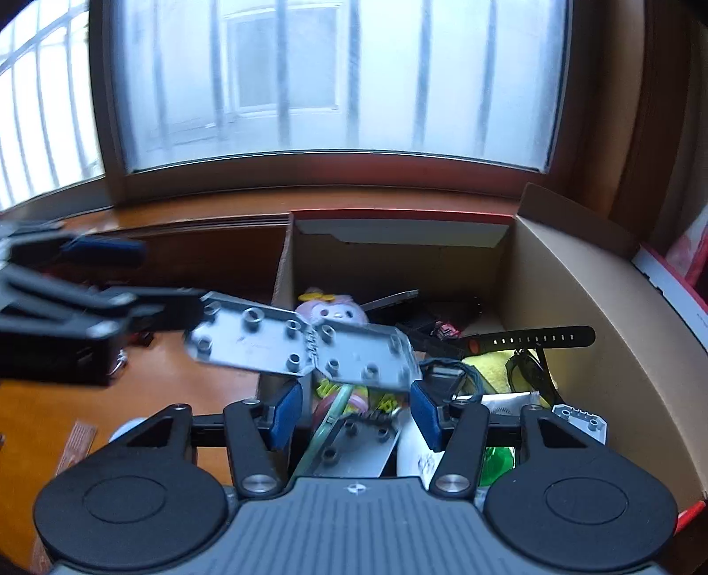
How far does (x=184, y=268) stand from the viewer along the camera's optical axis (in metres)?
0.379

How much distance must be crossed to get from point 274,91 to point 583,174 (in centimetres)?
51.8

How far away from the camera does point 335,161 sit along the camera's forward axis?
0.409 metres

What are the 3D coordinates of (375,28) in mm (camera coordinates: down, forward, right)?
(-454, 389, 29)

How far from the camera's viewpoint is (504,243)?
13.43 inches

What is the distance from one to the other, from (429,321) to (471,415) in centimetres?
24.8

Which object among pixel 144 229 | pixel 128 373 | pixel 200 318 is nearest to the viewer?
pixel 200 318

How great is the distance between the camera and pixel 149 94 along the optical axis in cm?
38.4

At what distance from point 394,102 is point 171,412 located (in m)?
0.562

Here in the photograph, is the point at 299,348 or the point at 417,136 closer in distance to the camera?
the point at 299,348

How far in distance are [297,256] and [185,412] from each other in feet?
0.867

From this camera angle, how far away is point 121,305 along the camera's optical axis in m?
0.095

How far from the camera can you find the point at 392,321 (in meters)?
0.340

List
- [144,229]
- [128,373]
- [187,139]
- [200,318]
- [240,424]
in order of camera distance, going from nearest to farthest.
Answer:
[240,424]
[200,318]
[128,373]
[144,229]
[187,139]

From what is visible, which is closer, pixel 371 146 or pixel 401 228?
pixel 401 228

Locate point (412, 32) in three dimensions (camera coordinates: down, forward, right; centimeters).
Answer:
(-45.3, 39.3, 8.8)

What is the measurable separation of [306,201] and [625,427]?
1.307 feet

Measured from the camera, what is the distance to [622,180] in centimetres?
31.3

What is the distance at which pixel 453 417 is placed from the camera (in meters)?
0.098

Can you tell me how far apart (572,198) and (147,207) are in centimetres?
65.4

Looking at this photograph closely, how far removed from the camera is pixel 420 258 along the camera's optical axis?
1.143ft

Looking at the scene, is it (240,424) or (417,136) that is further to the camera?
(417,136)

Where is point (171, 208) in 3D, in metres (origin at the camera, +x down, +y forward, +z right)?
(-0.139, 0.384, -0.256)
